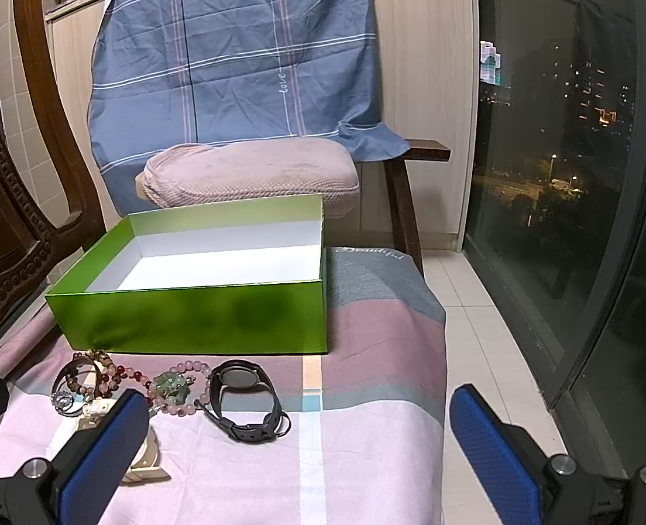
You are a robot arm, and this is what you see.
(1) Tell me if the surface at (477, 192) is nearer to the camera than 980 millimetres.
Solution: no
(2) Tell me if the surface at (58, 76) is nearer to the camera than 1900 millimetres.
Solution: yes
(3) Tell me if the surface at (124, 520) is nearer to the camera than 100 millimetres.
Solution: no
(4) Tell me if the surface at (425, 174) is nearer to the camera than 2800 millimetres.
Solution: yes
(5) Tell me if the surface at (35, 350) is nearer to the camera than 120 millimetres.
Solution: no
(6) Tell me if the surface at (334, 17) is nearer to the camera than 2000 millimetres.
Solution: yes
